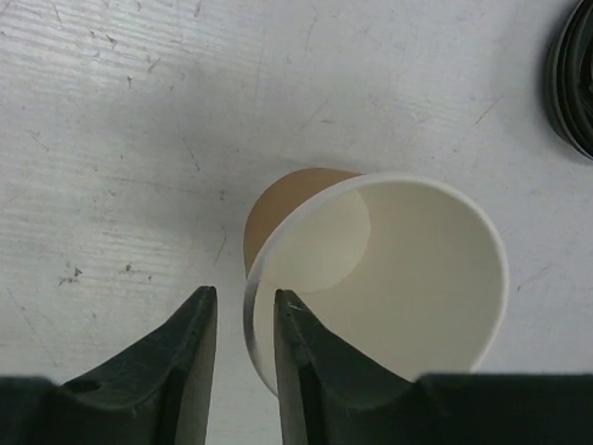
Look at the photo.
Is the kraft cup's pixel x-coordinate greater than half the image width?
yes
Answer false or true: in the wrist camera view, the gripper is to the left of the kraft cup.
true
